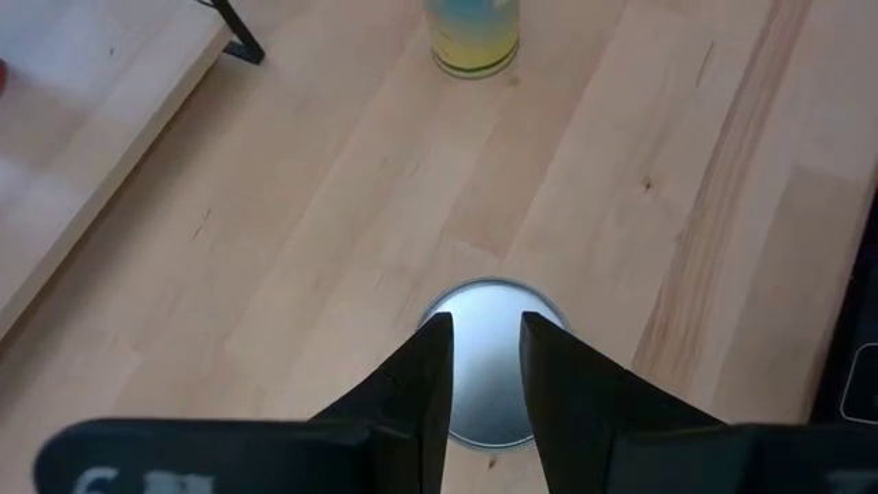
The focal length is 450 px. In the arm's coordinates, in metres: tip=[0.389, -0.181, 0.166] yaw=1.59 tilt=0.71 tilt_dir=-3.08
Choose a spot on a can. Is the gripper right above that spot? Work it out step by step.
Can: pixel (479, 360)
Spot straight below the gripper: (476, 361)
Error right in the picture ≈ 0.002 m
Error up in the picture ≈ 0.000 m
Picture right, in the arm's axes = (cos(yaw), sin(yaw)) = (cos(1.59), sin(1.59)) = (-0.019, 1.000)
Picture up, in the arm's axes = (-sin(yaw), cos(yaw)) = (-1.000, -0.019)
Move = error right · picture right + error up · picture up = 0.002 · (-0.019, 1.000) + 0.000 · (-1.000, -0.019) = (0.000, 0.002) m
Target = tip + move = (0.389, -0.181) + (0.000, 0.002) = (0.389, -0.179) m
Distance to move = √(0.000² + 0.002²) = 0.002 m
Lined up (within 0.02 m)? 0.002 < 0.02, so yes
